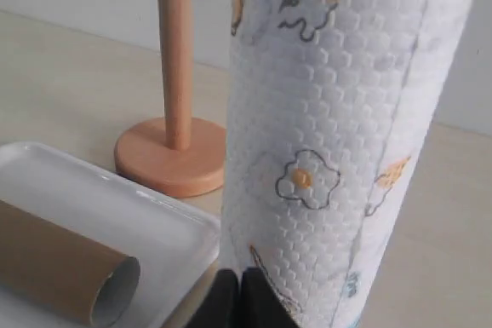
Question: What's the vertical misalignment between the gripper heading and the paper towel roll at column 339, row 80, seen in the wrist cam, in cm?
Answer: 5.7 cm up

Question: Align with the paper towel roll at column 339, row 80: left or right?
Answer: Right

Question: How far ahead of the fingertips is the paper towel roll at column 339, row 80, measured along the gripper's pointing direction, in cm?
Answer: About 3.0 cm

